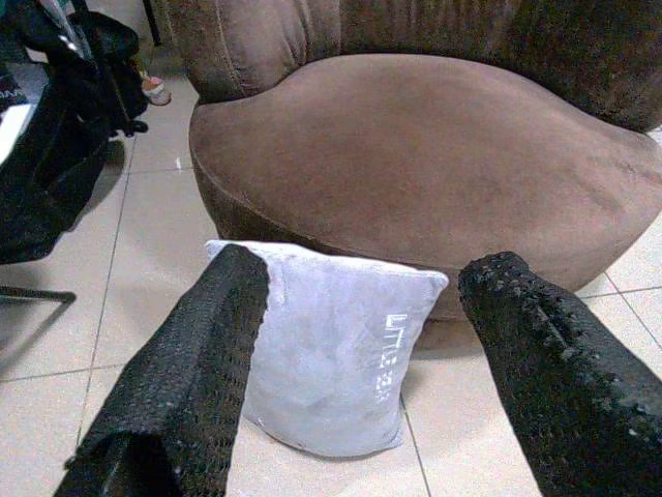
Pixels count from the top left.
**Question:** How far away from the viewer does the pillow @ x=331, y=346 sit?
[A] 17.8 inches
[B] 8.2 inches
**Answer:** A

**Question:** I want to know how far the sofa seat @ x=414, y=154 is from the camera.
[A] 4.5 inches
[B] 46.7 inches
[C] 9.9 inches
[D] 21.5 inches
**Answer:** D

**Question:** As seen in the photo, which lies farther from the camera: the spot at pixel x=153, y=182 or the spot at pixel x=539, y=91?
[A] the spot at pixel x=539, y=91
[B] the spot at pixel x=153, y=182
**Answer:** B

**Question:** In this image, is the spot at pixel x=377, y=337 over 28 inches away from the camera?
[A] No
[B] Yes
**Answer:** A

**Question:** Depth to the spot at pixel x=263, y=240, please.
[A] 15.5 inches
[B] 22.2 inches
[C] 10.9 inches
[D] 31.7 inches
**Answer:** B

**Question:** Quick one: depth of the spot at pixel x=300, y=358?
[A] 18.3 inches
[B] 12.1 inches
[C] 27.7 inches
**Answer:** A

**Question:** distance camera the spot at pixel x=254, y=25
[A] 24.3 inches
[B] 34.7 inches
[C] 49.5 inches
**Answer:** A

